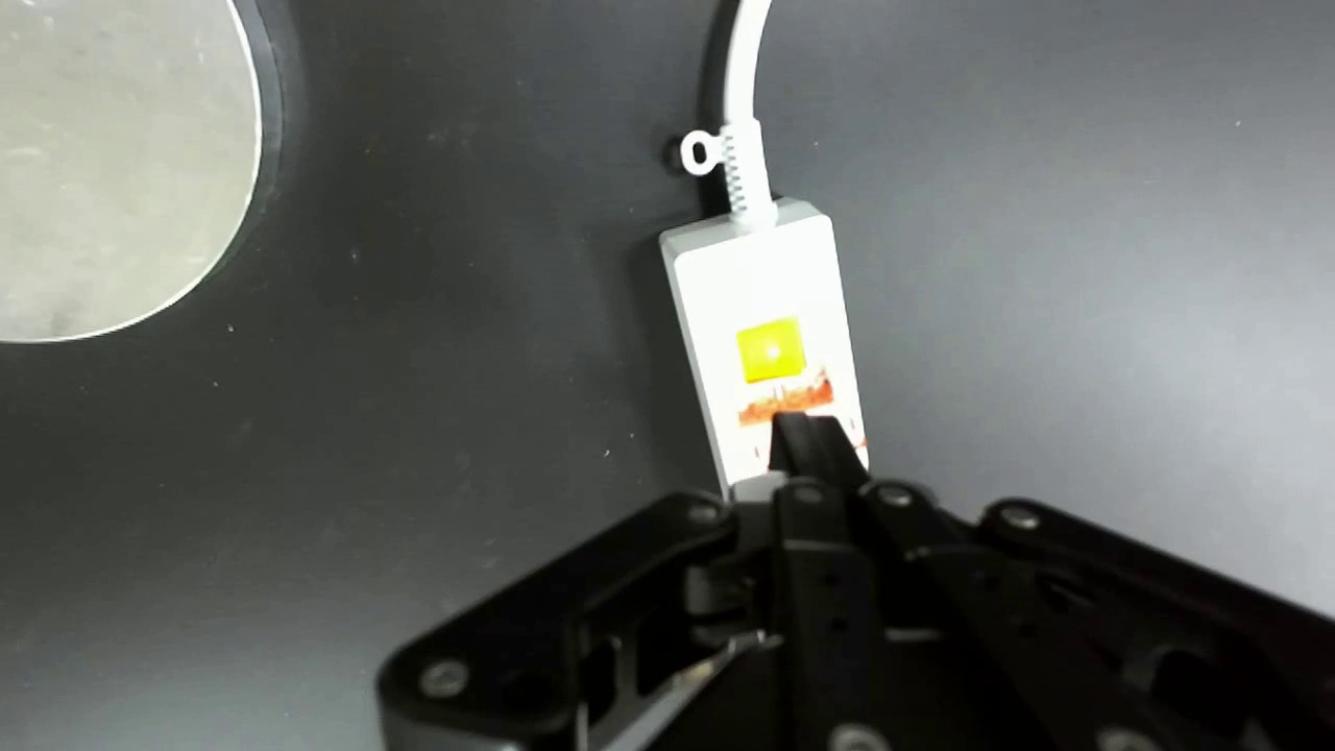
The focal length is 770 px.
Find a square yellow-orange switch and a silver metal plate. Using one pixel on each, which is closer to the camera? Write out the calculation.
Square yellow-orange switch: at (772, 350), depth: about 24.2 cm
Silver metal plate: at (127, 71), depth: about 20.1 cm
Comparison: 20.1 < 24.2
Closer to the camera: silver metal plate
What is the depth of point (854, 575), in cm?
9.9
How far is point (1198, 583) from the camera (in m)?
0.10
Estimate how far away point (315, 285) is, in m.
0.25
